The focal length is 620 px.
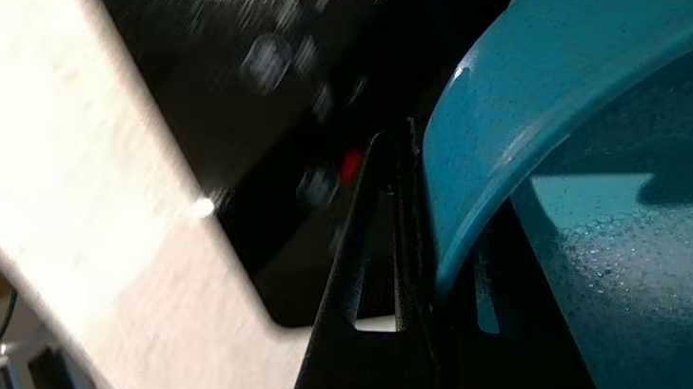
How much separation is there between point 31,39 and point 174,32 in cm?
4.8

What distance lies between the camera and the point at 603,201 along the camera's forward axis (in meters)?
0.175

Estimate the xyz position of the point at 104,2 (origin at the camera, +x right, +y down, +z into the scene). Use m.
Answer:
(-0.075, -0.060, 0.190)

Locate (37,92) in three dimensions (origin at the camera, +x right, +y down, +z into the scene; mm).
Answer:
(-105, -35, 212)

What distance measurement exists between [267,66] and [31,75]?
0.265 feet

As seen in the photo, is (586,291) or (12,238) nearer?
(586,291)

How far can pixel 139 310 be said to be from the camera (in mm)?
273

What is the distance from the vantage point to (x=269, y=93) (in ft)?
0.676

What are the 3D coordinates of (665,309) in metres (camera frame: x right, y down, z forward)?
(0.093, 0.033, 0.179)

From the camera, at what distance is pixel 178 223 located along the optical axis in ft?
0.795

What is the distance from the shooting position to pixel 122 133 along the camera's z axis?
22.0 centimetres

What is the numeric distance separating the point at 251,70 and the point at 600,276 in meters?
0.125

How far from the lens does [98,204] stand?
23.9 cm

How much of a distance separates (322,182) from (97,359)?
0.148m

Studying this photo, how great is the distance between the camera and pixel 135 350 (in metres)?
0.287

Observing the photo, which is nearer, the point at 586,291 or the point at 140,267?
the point at 586,291

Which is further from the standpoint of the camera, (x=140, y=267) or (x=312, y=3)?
(x=140, y=267)

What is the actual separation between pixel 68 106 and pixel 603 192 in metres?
0.176

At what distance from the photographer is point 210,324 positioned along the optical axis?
0.275 metres

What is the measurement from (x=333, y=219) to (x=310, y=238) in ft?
0.045

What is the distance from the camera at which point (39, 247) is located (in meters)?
0.252
